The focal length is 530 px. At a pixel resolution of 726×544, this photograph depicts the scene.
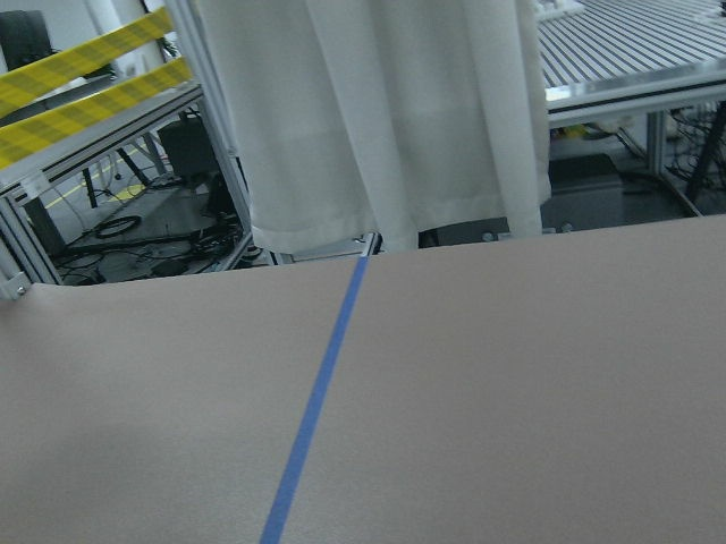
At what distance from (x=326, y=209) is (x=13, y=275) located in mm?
664

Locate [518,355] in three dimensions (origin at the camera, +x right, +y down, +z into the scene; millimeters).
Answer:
(98, 51, 332)

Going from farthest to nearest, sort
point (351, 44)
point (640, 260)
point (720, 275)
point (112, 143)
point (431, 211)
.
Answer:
point (112, 143)
point (431, 211)
point (351, 44)
point (640, 260)
point (720, 275)

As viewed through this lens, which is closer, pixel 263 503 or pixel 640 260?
pixel 263 503

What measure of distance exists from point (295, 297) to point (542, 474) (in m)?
0.263

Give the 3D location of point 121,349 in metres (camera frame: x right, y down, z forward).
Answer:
(-0.205, 0.064, 0.448)

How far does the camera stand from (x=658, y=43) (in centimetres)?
113.0

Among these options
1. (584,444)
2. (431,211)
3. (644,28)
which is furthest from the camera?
(644,28)

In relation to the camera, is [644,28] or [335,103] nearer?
[335,103]

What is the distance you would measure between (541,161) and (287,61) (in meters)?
0.514

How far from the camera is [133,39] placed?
189.1 cm

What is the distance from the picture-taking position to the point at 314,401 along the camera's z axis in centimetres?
33.9

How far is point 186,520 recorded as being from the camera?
28.0cm

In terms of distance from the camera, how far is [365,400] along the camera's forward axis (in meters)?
0.328

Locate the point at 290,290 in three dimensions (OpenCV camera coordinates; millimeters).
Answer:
(-65, 15, 471)

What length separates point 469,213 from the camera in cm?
107.0

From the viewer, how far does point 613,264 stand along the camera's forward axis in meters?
0.393

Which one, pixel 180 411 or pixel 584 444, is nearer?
pixel 584 444

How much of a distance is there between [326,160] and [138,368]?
742 millimetres

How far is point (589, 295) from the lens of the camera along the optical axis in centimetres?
36.7

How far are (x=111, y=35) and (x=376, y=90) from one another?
1.328 metres

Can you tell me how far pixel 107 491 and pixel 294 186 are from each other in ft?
2.803

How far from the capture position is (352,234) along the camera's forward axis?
1135 mm
